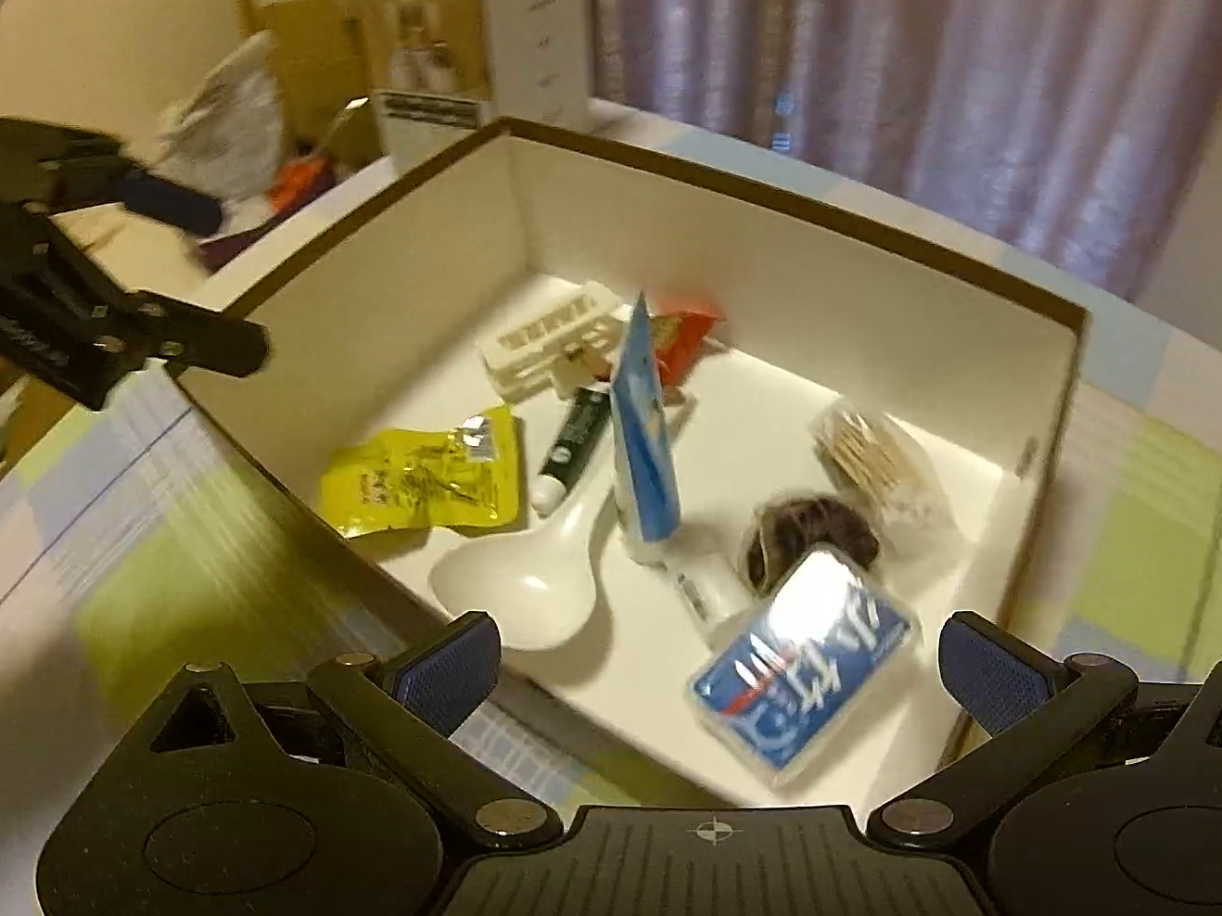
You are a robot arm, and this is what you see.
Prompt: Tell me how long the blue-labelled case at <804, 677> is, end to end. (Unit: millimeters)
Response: It measures roughly 82 mm.

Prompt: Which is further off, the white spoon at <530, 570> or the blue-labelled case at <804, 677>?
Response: The white spoon is further.

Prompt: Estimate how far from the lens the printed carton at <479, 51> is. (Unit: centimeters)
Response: 40.3 cm, roughly.

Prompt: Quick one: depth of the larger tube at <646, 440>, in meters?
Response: Roughly 0.247 m.

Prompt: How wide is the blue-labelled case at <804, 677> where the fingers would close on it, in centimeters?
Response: I'd put it at 5.1 cm.

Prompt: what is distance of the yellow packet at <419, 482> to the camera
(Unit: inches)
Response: It's roughly 12.8 in from the lens.

